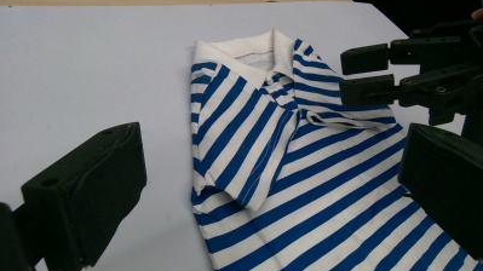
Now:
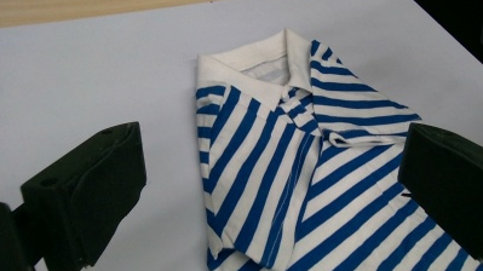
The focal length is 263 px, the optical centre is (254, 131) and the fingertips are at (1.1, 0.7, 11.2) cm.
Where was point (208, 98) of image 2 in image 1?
[201, 71]
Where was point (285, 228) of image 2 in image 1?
[261, 179]
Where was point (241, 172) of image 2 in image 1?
[226, 130]
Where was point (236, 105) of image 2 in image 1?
[225, 79]
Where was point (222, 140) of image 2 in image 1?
[211, 105]
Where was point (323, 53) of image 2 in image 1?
[305, 49]
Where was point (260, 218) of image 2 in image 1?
[240, 167]
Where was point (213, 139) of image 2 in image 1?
[204, 103]
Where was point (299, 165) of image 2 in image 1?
[278, 133]
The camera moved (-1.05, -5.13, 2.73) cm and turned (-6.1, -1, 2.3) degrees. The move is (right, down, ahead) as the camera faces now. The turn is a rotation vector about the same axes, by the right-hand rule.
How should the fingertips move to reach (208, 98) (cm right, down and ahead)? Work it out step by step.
Same point in image 1: (201, 71)
Lens distortion: small
Without the rotation = (201, 71) rotated by (6.1, 1, -2.3) degrees = (201, 43)
Parallax in y = 43 - 98 = -55 px
Pixels from centre = 43 - 131 = -88 px
Depth = (focal length * move down - pixels from centre * move ahead) / parallax = (263 * (-5.13) - (-88) * 2.73) / (-55) = (-1349.19 - (-240.24)) / (-55) = -1108.95 / (-55) = 20.2 cm
Right of the camera = (x - centre x) * depth / focal length = (208 - 254) * 20.2 / 263 = -3.5 cm
Down from the camera = (y - centre y) * depth / focal length = (98 - 131) * 20.2 / 263 = -2.5 cm
Offset = (right, down, depth) - fingertips = (-3.5, -2.5, 20.2) - (1.1, 0.7, 11.2) = (-4.6, -3.2, 9.0) cm
Is that point where the fingertips would close? no
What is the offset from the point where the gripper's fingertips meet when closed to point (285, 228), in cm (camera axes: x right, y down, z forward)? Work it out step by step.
Same point in image 1: (261, 179)
Lens distortion: small
Without the rotation = (261, 179) rotated by (6.1, 1, -2.3) degrees = (267, 150)
Parallax in y = 150 - 228 = -78 px
Pixels from centre = 150 - 131 = 19 px
Depth = (focal length * move down - pixels from centre * move ahead) / parallax = (263 * (-5.13) - 19 * 2.73) / (-78) = (-1349.19 - 51.87) / (-78) = -1401.06 / (-78) = 18.0 cm
Right of the camera = (x - centre x) * depth / focal length = (285 - 254) * 18.0 / 263 = 2.1 cm
Down from the camera = (y - centre y) * depth / focal length = (228 - 131) * 18.0 / 263 = 6.6 cm
Offset = (right, down, depth) - fingertips = (2.1, 6.6, 18.0) - (1.1, 0.7, 11.2) = (1.0, 5.9, 6.8) cm
Is that point where the fingertips would close? no
